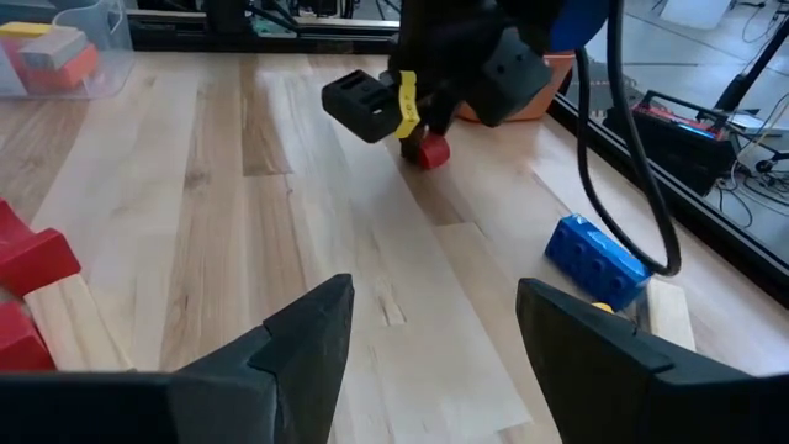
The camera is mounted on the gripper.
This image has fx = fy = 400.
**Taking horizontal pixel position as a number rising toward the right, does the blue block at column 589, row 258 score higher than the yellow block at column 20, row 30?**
Yes

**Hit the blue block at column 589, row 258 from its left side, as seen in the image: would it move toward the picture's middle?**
No

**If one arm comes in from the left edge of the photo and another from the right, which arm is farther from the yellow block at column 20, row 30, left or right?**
Right

